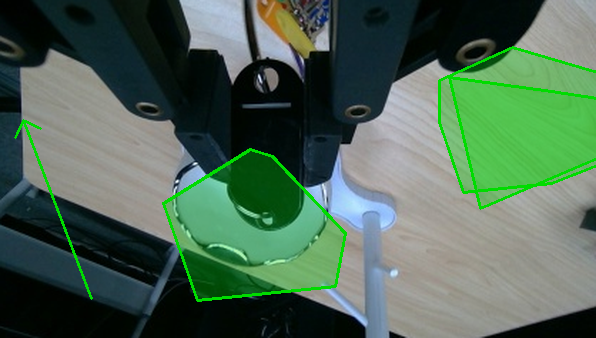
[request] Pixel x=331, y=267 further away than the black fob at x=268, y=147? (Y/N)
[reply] Y
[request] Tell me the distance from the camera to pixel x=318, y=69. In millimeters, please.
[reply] The depth of pixel x=318, y=69 is 80 mm.
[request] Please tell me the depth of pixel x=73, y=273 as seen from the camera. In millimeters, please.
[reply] Measured from the camera, pixel x=73, y=273 is 1287 mm away.
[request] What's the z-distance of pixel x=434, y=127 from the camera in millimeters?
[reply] The photo places pixel x=434, y=127 at a depth of 292 mm.
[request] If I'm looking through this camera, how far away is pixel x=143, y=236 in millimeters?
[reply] From the viewpoint of this photo, pixel x=143, y=236 is 1597 mm away.
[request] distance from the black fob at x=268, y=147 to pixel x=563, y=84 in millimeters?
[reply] In the real scene, the black fob at x=268, y=147 and pixel x=563, y=84 are separated by 283 mm, point to point.
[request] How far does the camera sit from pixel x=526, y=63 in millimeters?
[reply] Along the camera's viewing axis, pixel x=526, y=63 is 244 mm out.
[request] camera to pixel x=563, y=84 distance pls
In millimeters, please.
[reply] Relative to the camera, pixel x=563, y=84 sits at a depth of 253 mm.
